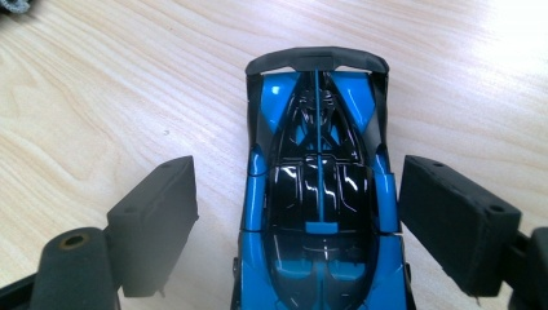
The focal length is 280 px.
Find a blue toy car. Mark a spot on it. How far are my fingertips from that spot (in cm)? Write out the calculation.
Where the fingertips would meet: pixel (295, 171), depth ≈ 11.2 cm
Blue toy car: pixel (321, 260), depth ≈ 8.5 cm
Ahead = object depth - fingertip depth = 8.5 - 11.2 = -2.7 cm
Right of the fingertips ≈ 0.6 cm
Down from the fingertips ≈ 2.5 cm
Total distance = sqrt(ahead^2 + right^2 + down^2) = sqrt((-2.7)^2 + 0.6^2 + 2.5^2) = 3.7 cm
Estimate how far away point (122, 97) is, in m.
0.177
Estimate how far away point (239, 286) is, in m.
0.086
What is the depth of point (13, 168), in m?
0.161
